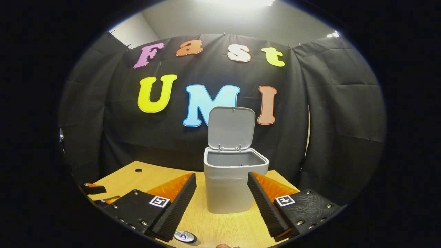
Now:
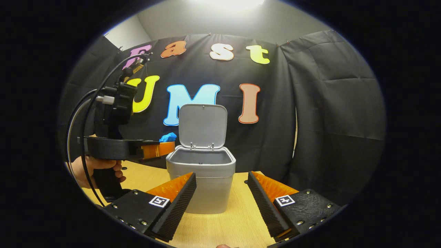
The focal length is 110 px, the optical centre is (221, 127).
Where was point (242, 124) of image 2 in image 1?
[260, 125]
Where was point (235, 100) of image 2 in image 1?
[255, 101]
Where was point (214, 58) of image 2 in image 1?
[232, 59]
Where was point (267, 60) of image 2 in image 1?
[282, 63]
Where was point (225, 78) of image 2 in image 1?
[244, 80]
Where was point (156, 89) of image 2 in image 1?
[174, 88]
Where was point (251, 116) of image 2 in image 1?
[268, 117]
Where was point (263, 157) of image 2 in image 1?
[278, 157]
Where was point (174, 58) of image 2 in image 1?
[191, 57]
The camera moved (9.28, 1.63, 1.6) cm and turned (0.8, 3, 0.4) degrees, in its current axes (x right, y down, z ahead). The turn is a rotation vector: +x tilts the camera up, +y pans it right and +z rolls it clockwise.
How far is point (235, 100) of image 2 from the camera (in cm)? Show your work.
Same point in image 1: (255, 101)
Lens distortion: too large to triangulate
Depth ≈ 67.9 cm
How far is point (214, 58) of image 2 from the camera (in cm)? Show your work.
Same point in image 1: (232, 59)
Lens distortion: too large to triangulate
Depth ≈ 65.3 cm
